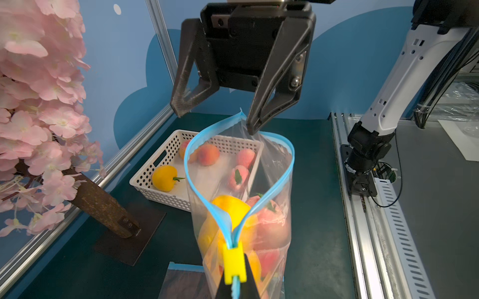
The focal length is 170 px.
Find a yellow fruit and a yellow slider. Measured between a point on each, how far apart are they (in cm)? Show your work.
Yellow fruit: at (165, 178), depth ≈ 49.3 cm
Yellow slider: at (233, 264), depth ≈ 8.0 cm
Offset across the image ≈ 20.8 cm
Depth offset = 49.3 - 8.0 = 41.3 cm
Total distance = sqrt(offset across the image^2 + depth offset^2) = sqrt(20.8^2 + 41.3^2) = 46.2 cm
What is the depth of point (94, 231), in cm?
45.5
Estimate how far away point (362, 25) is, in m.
0.519
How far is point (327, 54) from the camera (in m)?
0.581
